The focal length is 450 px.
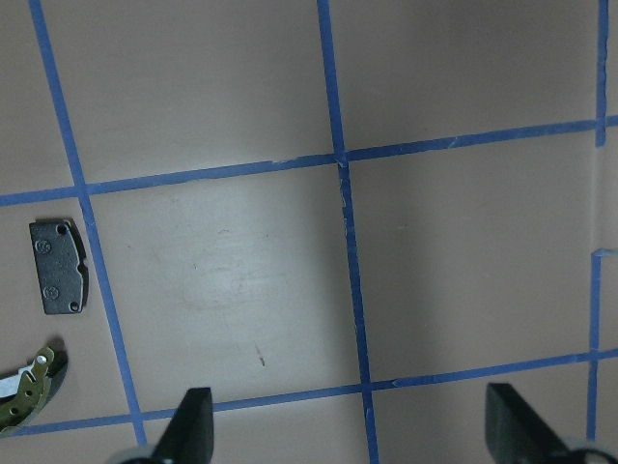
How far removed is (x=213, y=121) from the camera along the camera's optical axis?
0.401 metres

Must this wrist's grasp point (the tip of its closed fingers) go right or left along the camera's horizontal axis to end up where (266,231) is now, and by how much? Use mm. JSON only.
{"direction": "left", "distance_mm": 56}

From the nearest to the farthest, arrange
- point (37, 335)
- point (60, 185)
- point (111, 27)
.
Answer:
point (111, 27) < point (60, 185) < point (37, 335)

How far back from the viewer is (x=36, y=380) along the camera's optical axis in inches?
16.99

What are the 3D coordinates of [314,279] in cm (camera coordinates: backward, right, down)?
(-43.8, 0.3, 4.5)

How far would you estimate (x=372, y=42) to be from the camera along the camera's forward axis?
0.390m

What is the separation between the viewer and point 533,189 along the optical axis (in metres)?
0.425

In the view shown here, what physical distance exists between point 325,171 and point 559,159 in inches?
8.65

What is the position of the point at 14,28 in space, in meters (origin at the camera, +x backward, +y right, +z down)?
(-0.378, -0.253, -0.174)

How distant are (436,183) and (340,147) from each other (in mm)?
97

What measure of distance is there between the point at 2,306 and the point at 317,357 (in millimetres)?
312

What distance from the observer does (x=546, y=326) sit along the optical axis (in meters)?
0.458

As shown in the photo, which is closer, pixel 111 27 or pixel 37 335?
pixel 111 27

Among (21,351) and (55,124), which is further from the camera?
(21,351)

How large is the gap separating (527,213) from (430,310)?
0.133m

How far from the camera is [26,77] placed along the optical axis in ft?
1.270

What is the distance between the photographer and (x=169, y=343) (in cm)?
44.8

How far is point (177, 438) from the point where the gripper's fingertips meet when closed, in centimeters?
6.6

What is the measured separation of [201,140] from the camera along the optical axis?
404 mm

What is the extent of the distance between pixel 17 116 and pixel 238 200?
0.206m

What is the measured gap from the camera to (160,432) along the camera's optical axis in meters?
0.472

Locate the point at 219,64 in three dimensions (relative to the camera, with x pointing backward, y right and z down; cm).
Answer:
(-39.0, -8.0, -14.8)

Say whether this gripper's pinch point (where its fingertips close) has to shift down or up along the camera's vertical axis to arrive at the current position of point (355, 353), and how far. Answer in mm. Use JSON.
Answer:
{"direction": "down", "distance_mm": 65}

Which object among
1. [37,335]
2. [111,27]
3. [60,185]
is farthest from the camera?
[37,335]

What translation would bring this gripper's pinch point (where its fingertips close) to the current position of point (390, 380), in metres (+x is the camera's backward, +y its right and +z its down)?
(-0.306, 0.070, 0.095)

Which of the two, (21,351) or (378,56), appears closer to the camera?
(378,56)

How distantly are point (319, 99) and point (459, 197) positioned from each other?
16.0cm
